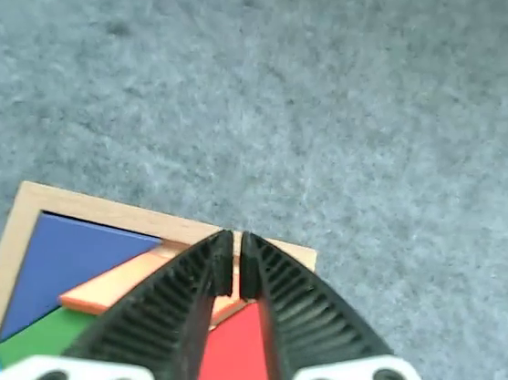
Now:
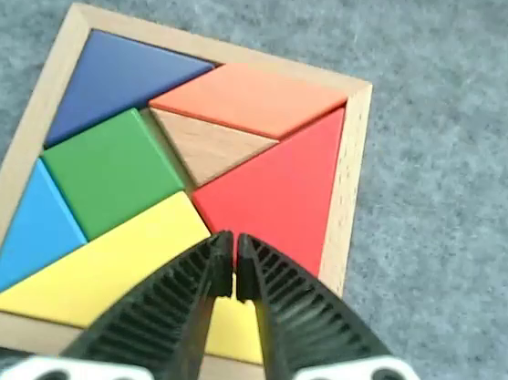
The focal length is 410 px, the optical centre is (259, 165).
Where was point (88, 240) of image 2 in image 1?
out of view
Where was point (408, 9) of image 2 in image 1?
[362, 154]
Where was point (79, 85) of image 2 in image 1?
[29, 271]
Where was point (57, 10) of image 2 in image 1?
[11, 179]
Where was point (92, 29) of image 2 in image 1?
[41, 211]
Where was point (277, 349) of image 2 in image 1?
on the gripper
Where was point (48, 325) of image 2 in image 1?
out of view
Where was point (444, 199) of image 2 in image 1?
hidden
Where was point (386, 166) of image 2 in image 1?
hidden
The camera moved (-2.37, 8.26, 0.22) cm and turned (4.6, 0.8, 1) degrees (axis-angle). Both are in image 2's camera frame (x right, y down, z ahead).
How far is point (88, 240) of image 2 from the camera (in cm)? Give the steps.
Match in image 1: out of view, so can't triangulate
Estimated depth ≈ 13.4 cm
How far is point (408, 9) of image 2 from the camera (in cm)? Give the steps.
Match in image 1: (362, 154)
Lens distortion: small
Without the rotation = (362, 154) rotated by (-4.6, -0.8, -1) degrees = (356, 185)
Disparity in y = 185 - 9 = 176 px
Pixels from centre = 185 - 165 = 20 px
Depth = (focal length * move down - pixels from centre * move ahead) / disparity = (410 * 8.26 - 20 * 0.22) / 176 = (3386.6 - 4.4) / 176 = 3382.2 / 176 = 19.2 cm
